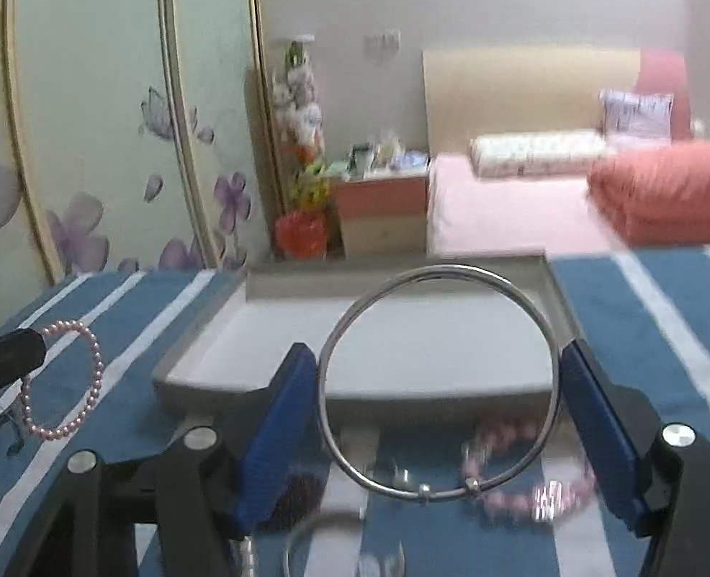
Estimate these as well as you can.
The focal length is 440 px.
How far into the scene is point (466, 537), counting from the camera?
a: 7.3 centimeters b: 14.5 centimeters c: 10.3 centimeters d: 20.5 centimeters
d
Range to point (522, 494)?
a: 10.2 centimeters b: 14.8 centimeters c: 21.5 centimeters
c
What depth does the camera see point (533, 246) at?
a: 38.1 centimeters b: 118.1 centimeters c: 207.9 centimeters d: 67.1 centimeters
b
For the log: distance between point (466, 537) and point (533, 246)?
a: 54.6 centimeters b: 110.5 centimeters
b
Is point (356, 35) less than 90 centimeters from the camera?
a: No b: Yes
a
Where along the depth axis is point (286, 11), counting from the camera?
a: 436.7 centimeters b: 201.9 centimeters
b
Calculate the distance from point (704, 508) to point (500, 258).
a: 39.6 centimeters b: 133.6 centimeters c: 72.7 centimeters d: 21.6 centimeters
a
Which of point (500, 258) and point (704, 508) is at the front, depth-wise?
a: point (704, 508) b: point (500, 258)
a
